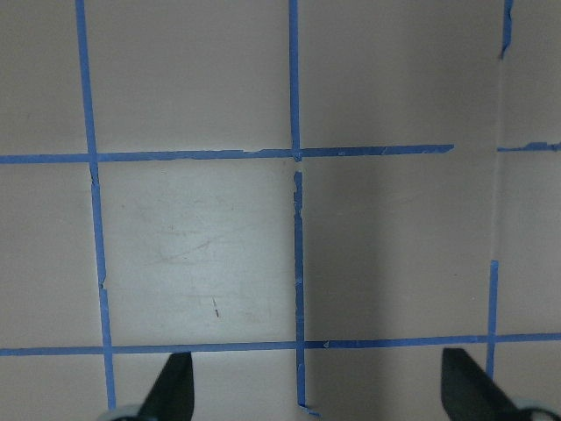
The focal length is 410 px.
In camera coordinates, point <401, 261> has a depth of 50 centimetres.
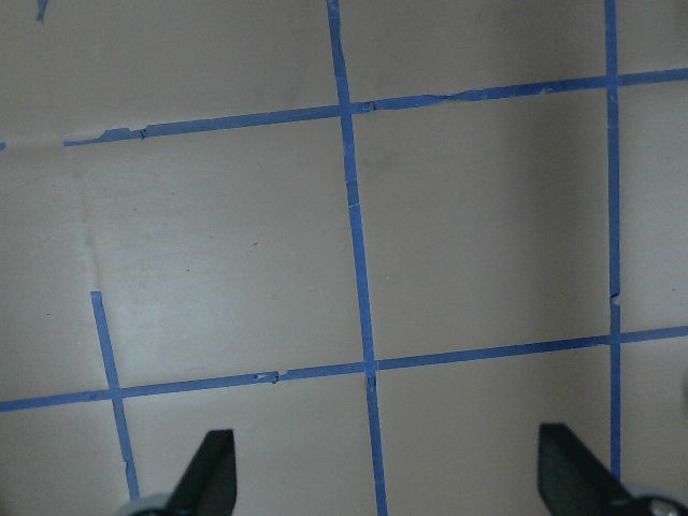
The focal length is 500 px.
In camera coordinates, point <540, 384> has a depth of 49 centimetres.
